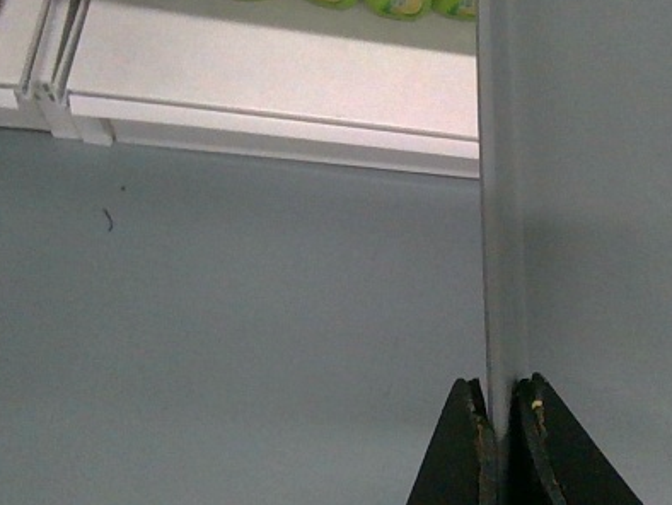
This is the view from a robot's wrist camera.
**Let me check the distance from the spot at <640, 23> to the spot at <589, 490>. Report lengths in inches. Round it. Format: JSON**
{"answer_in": 4}

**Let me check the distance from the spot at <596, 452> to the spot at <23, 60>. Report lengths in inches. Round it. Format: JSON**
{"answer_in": 38}

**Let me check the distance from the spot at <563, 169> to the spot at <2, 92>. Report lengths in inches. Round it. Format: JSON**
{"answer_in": 36}

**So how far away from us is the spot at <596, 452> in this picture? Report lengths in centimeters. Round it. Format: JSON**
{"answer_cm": 8}

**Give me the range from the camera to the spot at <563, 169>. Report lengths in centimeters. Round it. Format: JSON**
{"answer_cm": 12}

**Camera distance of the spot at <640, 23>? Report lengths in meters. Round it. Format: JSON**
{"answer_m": 0.12}

